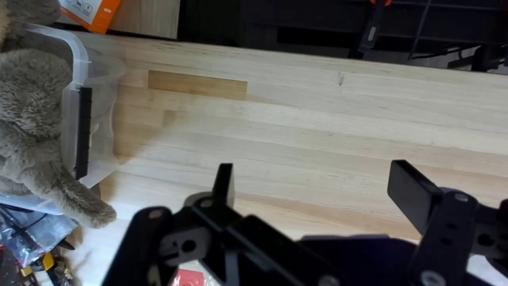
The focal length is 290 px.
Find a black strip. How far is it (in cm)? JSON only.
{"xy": [83, 133], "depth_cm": 42.7}
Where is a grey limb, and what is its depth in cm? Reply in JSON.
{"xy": [79, 199], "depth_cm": 41.0}
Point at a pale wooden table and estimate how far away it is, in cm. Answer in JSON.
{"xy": [254, 130], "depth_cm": 51.7}
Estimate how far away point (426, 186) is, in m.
0.127
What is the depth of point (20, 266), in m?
0.624
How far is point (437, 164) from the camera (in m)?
0.479
